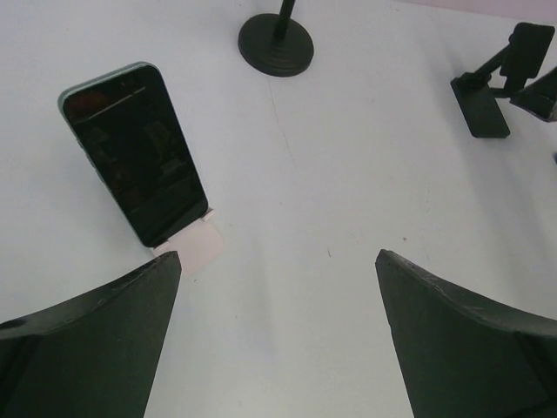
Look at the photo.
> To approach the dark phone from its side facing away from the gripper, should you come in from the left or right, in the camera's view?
left
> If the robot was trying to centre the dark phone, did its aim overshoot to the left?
no
